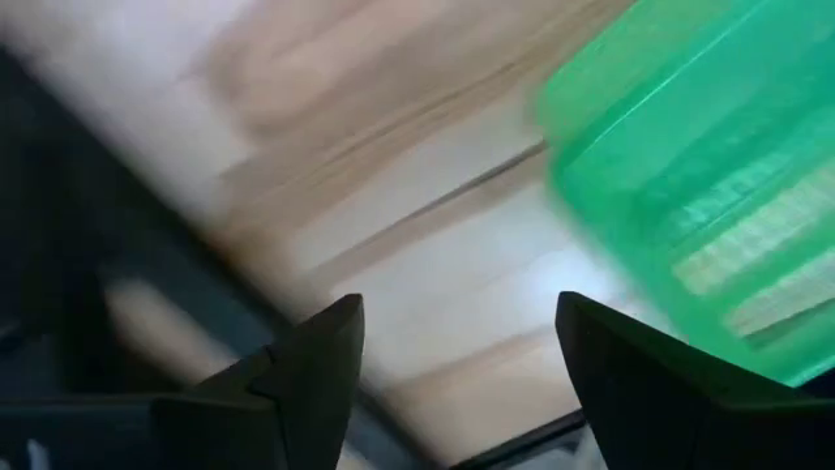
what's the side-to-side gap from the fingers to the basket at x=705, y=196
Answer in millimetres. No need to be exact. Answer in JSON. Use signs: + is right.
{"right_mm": 99}
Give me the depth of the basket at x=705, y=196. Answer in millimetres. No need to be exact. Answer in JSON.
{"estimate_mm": 162}
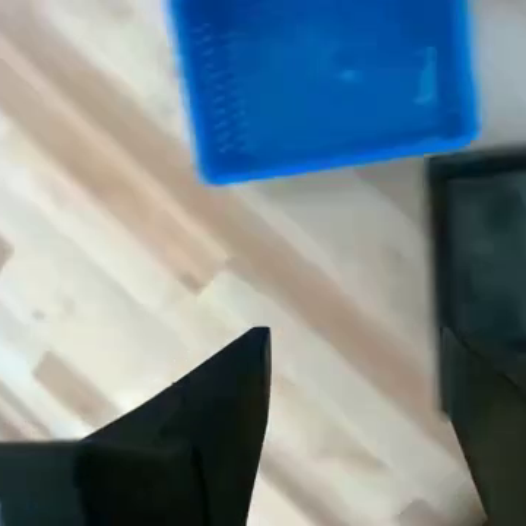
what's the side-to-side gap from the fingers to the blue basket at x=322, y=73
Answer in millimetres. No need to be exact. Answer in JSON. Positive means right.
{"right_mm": -5}
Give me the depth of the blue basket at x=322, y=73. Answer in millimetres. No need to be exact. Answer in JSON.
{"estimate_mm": 312}
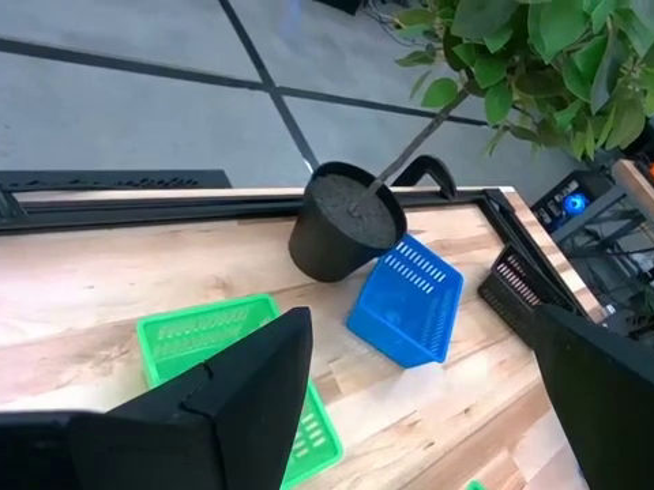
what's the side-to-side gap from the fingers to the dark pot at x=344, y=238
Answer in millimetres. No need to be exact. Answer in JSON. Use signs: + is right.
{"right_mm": -49}
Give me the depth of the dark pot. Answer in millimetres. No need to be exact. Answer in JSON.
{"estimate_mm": 443}
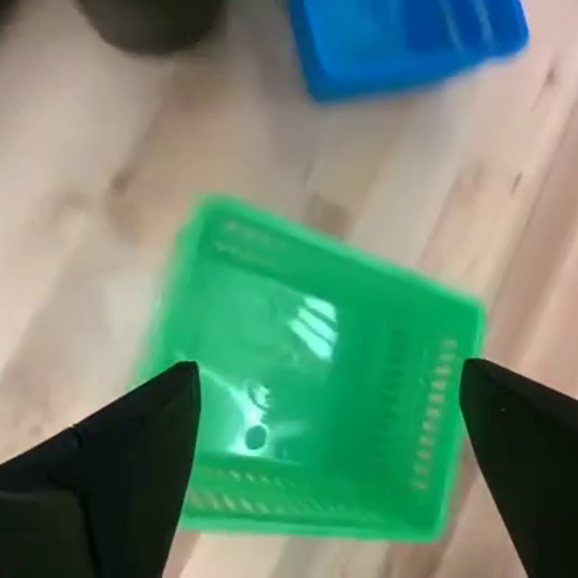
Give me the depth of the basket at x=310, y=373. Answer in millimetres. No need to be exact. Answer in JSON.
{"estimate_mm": 296}
